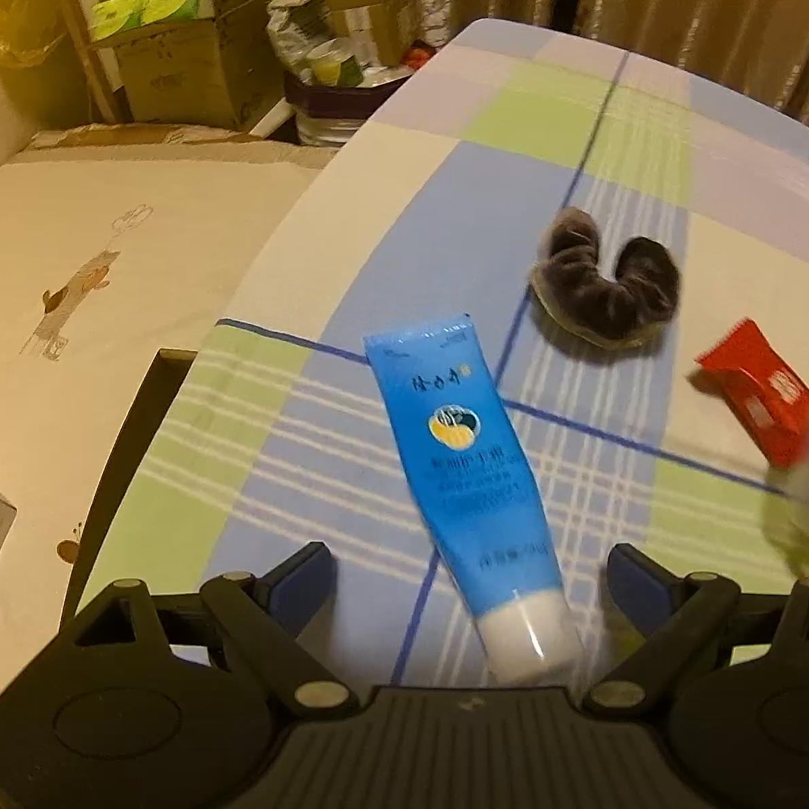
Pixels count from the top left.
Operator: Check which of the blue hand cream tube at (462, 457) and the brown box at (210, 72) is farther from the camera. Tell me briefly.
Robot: The brown box sits farther back.
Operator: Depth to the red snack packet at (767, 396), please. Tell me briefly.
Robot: I'd estimate 0.182m.
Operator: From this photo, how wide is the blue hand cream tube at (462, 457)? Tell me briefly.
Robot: Maybe 0.040m.
